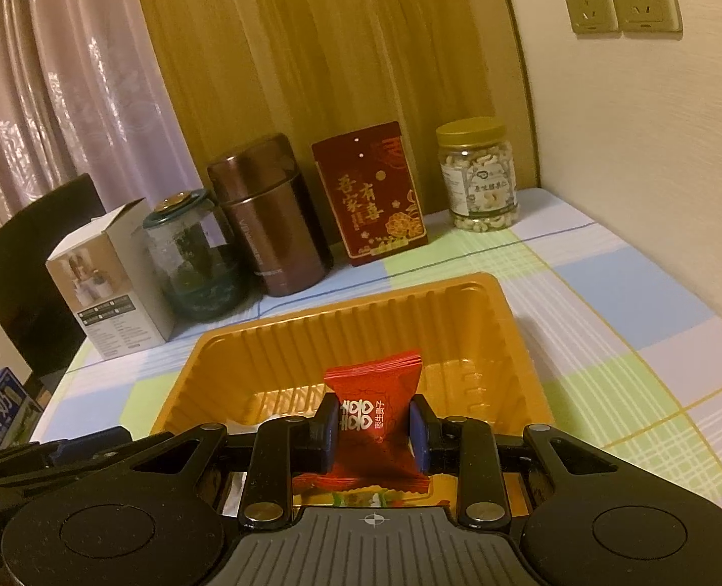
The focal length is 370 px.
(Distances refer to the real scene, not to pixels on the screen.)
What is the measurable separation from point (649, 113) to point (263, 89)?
0.460 metres

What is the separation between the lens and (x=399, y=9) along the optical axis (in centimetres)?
40.4

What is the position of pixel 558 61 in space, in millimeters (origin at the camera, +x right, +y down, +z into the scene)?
(250, -304, 372)

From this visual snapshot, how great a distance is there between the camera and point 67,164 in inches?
43.53

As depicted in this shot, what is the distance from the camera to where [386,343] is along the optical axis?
1.008 ft

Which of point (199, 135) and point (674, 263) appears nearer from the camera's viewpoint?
point (674, 263)

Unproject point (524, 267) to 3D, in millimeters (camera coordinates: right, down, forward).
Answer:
(178, -29, 388)

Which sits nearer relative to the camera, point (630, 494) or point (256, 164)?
point (630, 494)

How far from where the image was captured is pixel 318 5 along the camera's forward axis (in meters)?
0.391

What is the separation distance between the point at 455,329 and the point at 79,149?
5.133 feet

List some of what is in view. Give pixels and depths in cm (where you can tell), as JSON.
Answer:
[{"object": "red candy packet", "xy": [375, 402], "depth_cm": 12.9}, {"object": "blue milk carton", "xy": [1, 412]}, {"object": "tray", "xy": [350, 311], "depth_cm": 30.2}]

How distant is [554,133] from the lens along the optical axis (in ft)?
1.515

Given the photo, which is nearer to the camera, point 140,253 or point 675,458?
point 675,458

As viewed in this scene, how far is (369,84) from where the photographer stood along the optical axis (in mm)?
457

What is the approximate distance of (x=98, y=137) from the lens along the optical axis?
1.129m

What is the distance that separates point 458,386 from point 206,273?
33.7 cm

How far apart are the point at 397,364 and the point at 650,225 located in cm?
36.7

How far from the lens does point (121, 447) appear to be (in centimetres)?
14.4
